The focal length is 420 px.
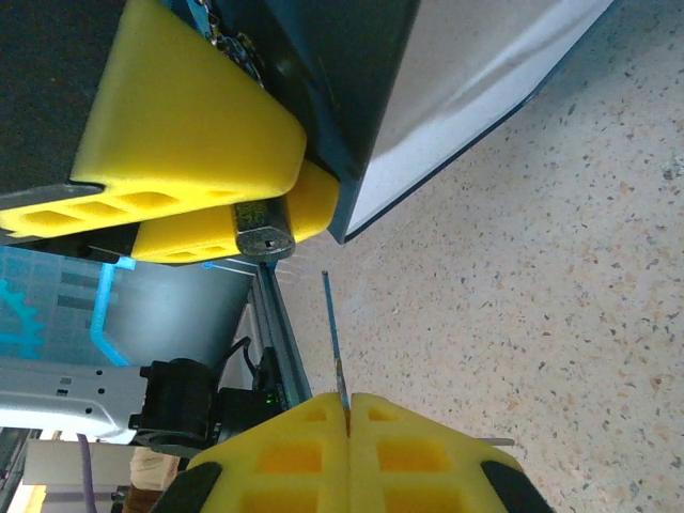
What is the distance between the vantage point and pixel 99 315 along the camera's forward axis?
2.285ft

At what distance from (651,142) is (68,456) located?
182.71 inches

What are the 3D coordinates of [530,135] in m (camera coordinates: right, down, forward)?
(0.101, -0.068, 0.225)

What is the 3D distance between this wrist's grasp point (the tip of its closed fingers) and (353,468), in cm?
3.2

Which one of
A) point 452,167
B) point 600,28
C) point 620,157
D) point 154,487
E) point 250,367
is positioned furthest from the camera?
point 154,487

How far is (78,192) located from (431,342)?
22.4 cm

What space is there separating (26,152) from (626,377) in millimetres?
191

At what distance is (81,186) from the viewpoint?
0.07 metres

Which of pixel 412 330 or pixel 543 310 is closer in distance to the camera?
pixel 543 310

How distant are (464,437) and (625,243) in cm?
13.8

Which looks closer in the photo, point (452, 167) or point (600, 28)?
point (600, 28)

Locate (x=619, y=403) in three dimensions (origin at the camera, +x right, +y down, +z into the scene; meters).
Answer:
(0.103, 0.053, 0.154)

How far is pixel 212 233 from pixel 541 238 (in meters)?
0.16

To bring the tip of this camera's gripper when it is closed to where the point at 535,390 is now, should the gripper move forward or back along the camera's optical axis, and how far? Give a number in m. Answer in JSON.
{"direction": "forward", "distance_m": 0.094}

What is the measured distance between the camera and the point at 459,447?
0.218 ft

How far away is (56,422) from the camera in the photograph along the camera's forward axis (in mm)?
364

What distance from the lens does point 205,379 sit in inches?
16.93

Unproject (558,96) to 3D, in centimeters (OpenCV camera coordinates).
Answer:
(11.0, -8.4, 21.3)

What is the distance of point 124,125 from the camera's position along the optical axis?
7.2 cm

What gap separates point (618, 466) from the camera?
15.0cm

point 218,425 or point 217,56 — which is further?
point 218,425

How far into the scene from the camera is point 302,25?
0.266 ft

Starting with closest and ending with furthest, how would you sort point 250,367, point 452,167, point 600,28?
1. point 600,28
2. point 452,167
3. point 250,367

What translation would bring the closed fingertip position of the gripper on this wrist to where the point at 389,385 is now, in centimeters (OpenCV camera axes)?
(3.1, 5.2, 19.9)

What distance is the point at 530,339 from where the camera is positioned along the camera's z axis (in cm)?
19.6

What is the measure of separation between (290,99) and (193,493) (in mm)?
90

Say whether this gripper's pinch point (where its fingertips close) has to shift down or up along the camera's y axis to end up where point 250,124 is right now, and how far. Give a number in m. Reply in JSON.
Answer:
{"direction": "up", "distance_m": 0.061}
